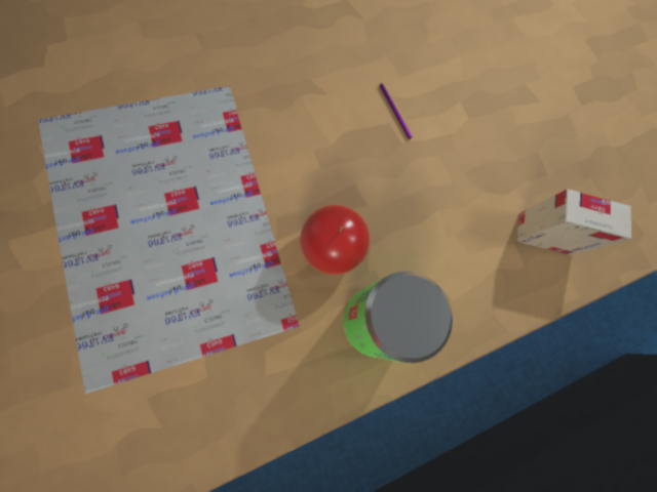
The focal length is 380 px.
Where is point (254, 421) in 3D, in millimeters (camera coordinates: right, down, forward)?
(-73, 172, 367)

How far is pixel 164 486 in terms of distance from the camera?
1.130 feet

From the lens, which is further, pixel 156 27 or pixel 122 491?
pixel 156 27

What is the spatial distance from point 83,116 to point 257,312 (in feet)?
0.960

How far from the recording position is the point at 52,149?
0.405 meters

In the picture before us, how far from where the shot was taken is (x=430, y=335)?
300 mm

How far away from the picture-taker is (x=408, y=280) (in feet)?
1.012

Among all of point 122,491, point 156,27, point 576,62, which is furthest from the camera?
point 576,62

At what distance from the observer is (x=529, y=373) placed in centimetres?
112.7

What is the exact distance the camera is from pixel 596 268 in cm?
46.0

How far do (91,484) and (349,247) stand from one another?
0.316 metres

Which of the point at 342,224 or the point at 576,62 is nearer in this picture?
the point at 342,224

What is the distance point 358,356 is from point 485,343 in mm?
144

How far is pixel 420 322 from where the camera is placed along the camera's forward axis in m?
0.301

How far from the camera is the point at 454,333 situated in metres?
0.416

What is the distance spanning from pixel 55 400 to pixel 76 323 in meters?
0.071

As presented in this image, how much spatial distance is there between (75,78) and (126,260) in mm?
225

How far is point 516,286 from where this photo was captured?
440 millimetres

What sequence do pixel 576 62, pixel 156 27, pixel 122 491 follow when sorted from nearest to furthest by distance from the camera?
1. pixel 122 491
2. pixel 156 27
3. pixel 576 62

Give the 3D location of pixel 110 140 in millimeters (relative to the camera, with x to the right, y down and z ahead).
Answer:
(-241, -116, 416)

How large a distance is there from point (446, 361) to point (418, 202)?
0.183 meters

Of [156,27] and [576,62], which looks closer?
[156,27]

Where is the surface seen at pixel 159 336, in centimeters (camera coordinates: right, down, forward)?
(-16.8, 9.1, 37.4)
